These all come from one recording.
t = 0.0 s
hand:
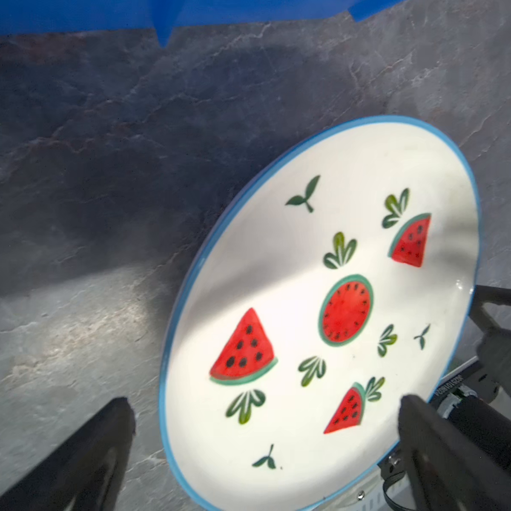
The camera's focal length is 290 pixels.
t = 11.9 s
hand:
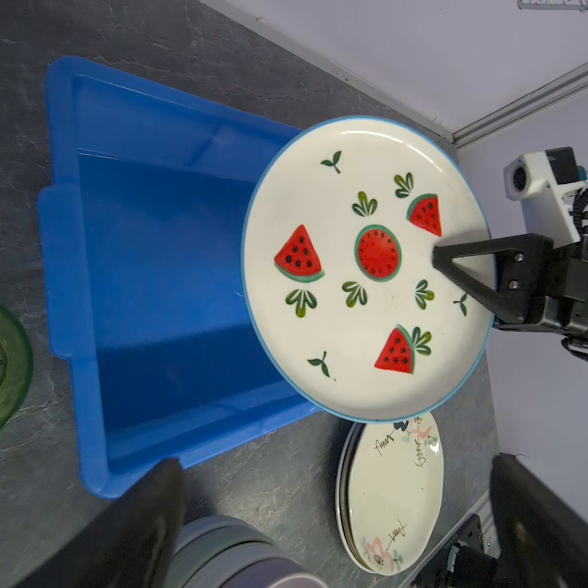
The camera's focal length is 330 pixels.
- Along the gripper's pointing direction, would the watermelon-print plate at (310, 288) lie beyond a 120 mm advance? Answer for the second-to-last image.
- no
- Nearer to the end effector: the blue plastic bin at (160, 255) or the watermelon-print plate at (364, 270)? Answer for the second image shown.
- the watermelon-print plate
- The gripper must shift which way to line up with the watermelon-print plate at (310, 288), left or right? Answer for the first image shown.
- right
